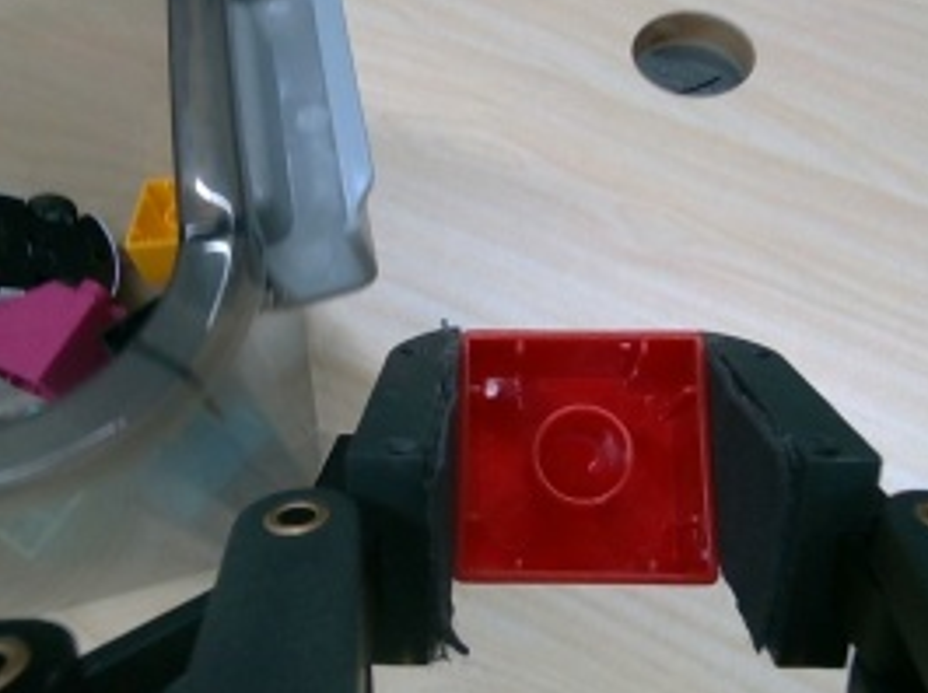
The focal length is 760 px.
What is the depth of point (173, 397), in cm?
10.8
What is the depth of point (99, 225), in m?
0.260
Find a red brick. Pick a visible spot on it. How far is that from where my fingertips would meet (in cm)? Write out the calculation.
Where the fingertips would meet: pixel (573, 387), depth ≈ 11.2 cm
Red brick: pixel (579, 449), depth ≈ 9.6 cm
Ahead = object depth - fingertip depth = 9.6 - 11.2 = -1.6 cm
Right of the fingertips ≈ -0.1 cm
Down from the fingertips ≈ 0.7 cm
Total distance = sqrt(ahead^2 + right^2 + down^2) = sqrt((-1.6)^2 + (-0.1)^2 + 0.7^2) = 1.7 cm
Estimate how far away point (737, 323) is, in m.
0.253
